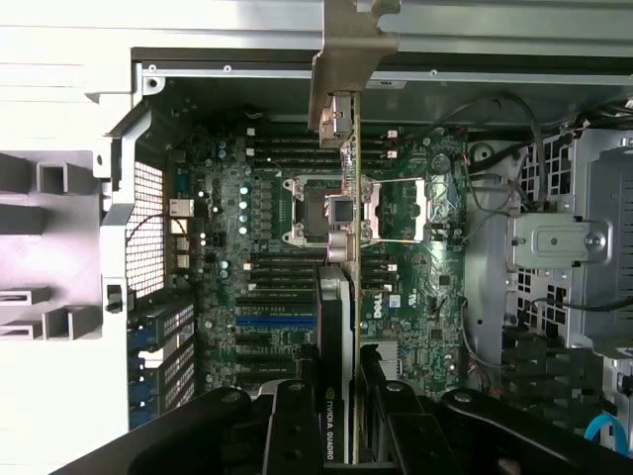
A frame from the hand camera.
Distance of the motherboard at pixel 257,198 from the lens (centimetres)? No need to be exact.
Around 41 centimetres.
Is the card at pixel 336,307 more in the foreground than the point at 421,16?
Yes
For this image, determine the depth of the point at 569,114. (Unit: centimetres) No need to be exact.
It's about 35 centimetres away.
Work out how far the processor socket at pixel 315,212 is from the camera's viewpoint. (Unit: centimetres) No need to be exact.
The camera is 41 centimetres from the processor socket at pixel 315,212.
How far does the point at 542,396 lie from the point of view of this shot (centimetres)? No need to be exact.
35 centimetres or so.
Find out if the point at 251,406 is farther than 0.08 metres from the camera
Yes
